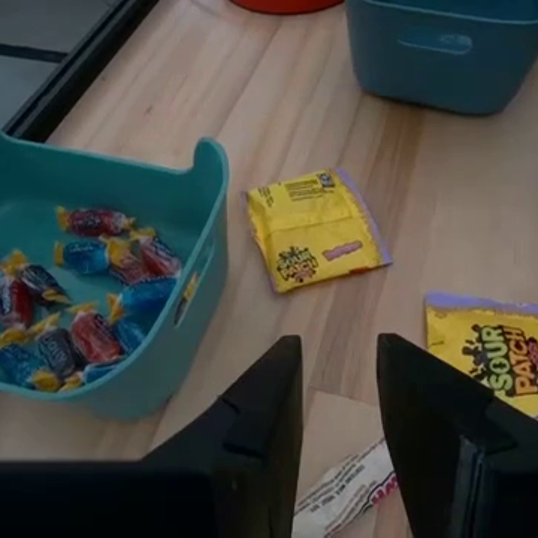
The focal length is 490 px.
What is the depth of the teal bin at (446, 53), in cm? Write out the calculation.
Actual size ≈ 12.0 cm
Opposite edges: (351, 57), (535, 57)
Apparent size = 535 − 351 = 184 px
Depth = focal length × actual size / apparent size = 490 × 12.0 / 184 = 32.0 cm
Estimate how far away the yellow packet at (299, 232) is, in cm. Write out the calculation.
Actual size ≈ 7.2 cm
Opposite edges: (259, 244), (368, 213)
Apparent size = √((368 − 259)² + (244 − 213)²) = 113 px
Depth = focal length × actual size / apparent size = 490 × 7.2 / 113 = 31.2 cm
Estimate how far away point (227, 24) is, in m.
0.44
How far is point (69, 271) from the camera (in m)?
0.29
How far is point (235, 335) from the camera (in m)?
0.27
